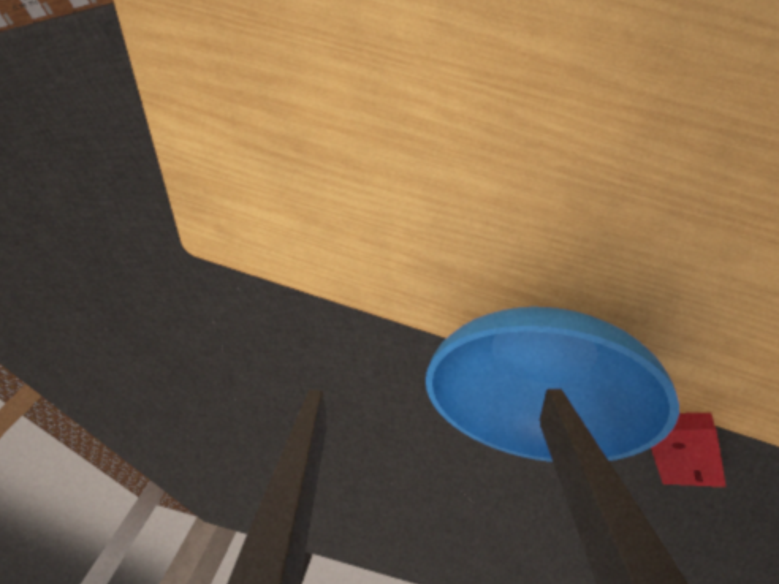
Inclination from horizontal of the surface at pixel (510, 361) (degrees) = 1
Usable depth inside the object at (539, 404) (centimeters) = 3.8
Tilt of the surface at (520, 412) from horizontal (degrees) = 44
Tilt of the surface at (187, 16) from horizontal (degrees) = 0
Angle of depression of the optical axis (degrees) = 42
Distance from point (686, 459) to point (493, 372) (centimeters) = 14.4
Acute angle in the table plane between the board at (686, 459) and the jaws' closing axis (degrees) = 61
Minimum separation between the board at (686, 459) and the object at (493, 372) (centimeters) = 2.9
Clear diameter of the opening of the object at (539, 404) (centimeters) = 12.7
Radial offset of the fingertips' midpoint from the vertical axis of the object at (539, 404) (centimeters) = 11.7
